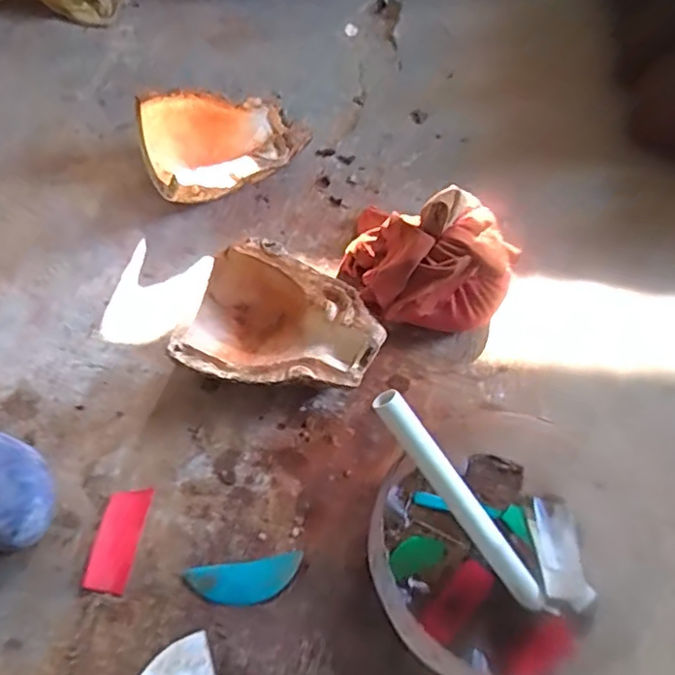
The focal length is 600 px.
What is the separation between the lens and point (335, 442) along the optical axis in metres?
0.70

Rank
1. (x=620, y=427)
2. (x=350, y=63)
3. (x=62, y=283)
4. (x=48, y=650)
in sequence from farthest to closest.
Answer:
(x=350, y=63), (x=62, y=283), (x=620, y=427), (x=48, y=650)

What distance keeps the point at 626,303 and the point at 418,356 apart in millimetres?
310

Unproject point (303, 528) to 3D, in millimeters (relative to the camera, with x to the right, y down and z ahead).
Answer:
(-37, 205, 647)

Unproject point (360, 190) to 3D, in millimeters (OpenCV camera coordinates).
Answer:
(34, -221, 912)

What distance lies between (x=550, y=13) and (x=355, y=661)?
1.06 m

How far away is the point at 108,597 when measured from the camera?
59.6 cm

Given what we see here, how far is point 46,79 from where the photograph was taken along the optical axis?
3.357 ft

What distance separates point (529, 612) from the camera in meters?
0.60

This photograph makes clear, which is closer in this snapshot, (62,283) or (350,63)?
(62,283)

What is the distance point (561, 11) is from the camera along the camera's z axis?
1.06 metres

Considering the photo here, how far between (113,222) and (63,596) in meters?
0.51

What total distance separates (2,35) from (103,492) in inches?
36.27

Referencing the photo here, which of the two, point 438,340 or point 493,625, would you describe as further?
point 438,340

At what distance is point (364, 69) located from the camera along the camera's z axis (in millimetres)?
1066

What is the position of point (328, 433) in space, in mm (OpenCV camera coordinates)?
(-11, 112, 703)

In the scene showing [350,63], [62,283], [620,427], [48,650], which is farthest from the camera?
[350,63]

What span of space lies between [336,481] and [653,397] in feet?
1.25

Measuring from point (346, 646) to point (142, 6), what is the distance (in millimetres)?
1159

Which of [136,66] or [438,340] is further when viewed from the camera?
[136,66]

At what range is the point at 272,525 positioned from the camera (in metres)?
0.65

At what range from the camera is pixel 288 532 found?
0.64 meters

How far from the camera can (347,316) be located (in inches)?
28.61
